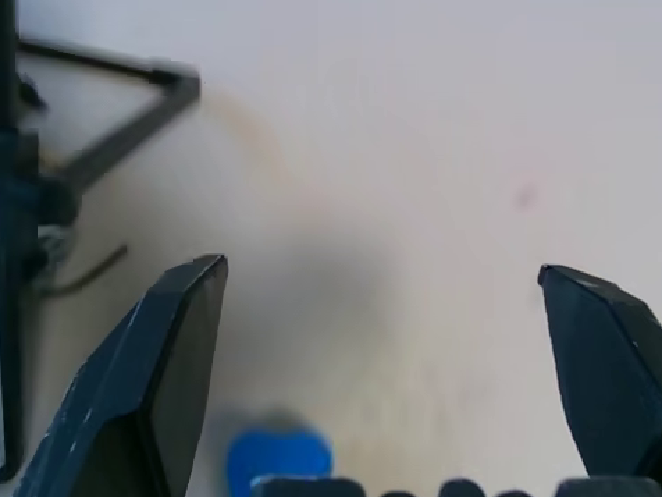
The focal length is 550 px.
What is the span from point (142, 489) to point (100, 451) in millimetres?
14

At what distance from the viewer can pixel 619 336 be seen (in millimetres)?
89

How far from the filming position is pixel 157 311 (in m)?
0.090

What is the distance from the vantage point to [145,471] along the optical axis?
0.078 meters

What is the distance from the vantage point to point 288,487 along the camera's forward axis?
2.50 inches

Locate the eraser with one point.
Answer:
(277, 464)

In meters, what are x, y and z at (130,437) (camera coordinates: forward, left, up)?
(0.074, 0.027, -0.025)

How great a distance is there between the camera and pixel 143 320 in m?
0.088

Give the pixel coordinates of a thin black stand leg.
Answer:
[132, 137]

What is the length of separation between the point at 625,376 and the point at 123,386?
0.076 m

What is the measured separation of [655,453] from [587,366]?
0.076ft

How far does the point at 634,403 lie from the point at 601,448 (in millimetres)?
15

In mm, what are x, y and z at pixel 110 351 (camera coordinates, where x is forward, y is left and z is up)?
(83, 33, -15)

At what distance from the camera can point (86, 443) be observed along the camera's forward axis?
68 millimetres

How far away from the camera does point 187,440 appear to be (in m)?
0.089

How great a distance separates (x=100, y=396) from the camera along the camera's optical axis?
0.075 metres
